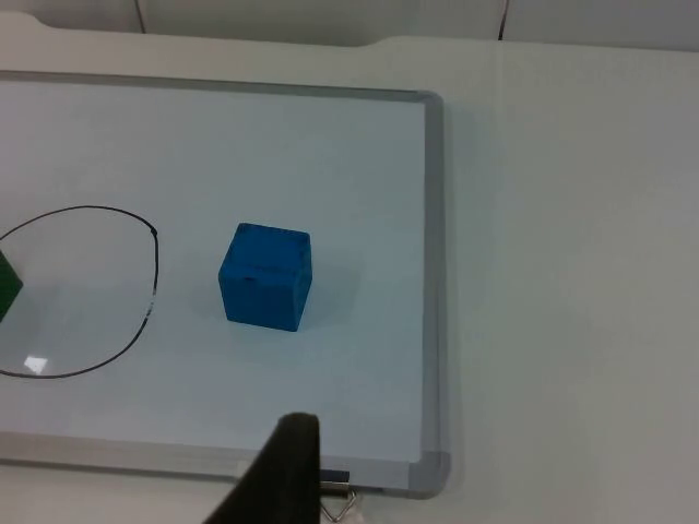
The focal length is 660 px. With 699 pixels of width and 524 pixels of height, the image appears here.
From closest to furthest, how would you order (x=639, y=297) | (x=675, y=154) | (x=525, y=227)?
(x=639, y=297), (x=525, y=227), (x=675, y=154)

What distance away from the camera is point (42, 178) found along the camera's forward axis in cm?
56.2

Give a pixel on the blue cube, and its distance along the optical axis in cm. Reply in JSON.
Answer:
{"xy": [267, 276], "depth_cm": 42.4}

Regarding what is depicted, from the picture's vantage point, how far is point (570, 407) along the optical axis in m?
0.43

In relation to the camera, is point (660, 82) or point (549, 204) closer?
point (549, 204)

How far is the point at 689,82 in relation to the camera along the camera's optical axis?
0.66m

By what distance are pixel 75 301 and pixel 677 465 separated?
0.41 metres

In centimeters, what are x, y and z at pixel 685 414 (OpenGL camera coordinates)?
(21.3, -8.5, -42.5)

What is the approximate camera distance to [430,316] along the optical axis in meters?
0.47

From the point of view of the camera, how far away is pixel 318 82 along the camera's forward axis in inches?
26.00

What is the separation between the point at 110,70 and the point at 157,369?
1.216ft

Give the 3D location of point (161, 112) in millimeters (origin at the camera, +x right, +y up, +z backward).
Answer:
(-173, 156, -620)

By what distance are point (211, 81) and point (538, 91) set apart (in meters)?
0.32

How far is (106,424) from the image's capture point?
1.370ft

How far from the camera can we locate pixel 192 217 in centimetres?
53.2

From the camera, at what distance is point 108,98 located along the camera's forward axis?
0.63m

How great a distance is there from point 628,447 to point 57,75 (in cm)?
60.0

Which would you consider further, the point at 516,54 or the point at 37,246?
the point at 516,54
